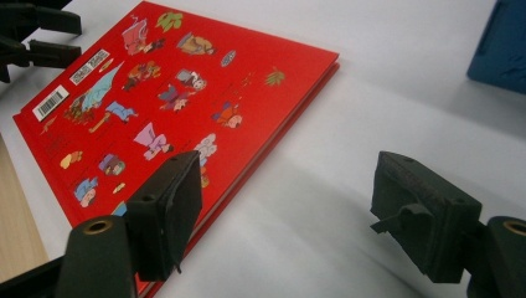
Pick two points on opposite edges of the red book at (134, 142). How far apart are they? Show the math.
True size ≈ 17.5 cm
Edges: (69, 224), (230, 25)
Size in the image = √((230 − 69)² + (224 − 25)²) = 256 px
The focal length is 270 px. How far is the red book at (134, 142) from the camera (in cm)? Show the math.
Depth = focal length × true size ÷ size in the image = 270 × 17.5 ÷ 256 = 18.5 cm
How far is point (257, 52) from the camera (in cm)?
18.2
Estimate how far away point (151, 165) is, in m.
0.16
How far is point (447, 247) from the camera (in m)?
0.07
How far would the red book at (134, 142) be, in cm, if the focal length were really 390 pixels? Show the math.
Depth = focal length × true size ÷ size in the image = 390 × 17.5 ÷ 256 = 26.7 cm
